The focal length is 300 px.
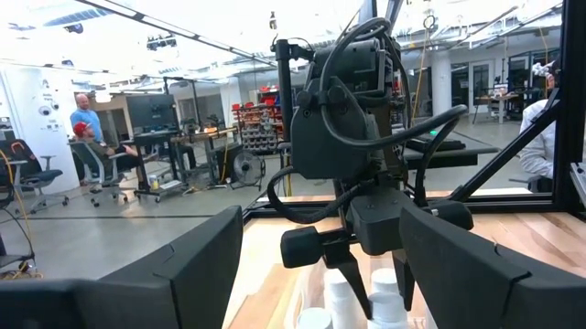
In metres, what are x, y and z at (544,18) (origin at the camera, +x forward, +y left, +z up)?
(4.385, -3.716, 2.227)

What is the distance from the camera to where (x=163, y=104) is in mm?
4442

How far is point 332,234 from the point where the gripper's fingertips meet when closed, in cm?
20.1

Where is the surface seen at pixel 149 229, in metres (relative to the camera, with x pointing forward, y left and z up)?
(3.234, 1.599, -0.684)

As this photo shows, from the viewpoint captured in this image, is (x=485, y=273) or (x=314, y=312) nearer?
(x=485, y=273)

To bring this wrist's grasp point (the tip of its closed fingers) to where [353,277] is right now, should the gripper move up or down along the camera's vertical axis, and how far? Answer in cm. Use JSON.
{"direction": "down", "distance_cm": 9.0}

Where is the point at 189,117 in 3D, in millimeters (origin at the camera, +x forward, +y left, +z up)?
(4945, 1763, 839)

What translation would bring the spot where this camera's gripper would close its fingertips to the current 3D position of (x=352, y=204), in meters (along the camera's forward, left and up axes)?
(0.148, -0.040, -0.013)

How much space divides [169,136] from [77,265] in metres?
2.082

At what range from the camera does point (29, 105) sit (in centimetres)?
426.5

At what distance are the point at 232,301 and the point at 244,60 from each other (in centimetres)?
502.0

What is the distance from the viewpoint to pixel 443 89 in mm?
4598

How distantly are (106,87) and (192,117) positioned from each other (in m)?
1.578

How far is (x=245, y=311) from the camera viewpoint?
43.1cm

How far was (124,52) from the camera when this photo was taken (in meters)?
4.922

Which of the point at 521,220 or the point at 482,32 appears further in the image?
the point at 482,32

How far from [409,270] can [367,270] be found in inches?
8.44

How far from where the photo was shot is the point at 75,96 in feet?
15.399

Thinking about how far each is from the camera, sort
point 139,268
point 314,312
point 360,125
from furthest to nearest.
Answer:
point 314,312, point 360,125, point 139,268

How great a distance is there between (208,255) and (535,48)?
6.070 metres

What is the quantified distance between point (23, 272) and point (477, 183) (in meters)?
3.437

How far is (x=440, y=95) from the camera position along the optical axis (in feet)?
15.102

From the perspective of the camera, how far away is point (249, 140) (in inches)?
147.09

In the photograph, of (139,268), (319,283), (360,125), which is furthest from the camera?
(319,283)

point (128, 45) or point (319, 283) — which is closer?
point (319, 283)

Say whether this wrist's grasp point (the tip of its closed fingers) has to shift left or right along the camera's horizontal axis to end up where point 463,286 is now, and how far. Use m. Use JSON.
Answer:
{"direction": "right", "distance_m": 0.031}

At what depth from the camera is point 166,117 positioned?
4.415 meters
